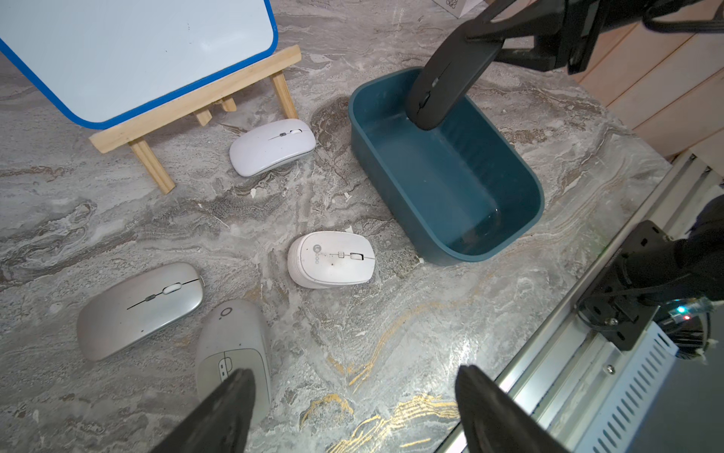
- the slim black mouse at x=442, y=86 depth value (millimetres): 261
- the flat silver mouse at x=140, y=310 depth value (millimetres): 238
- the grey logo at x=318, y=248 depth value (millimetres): 270
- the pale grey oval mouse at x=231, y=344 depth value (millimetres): 224
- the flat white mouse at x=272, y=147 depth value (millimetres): 312
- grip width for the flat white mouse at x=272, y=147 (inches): 2.2
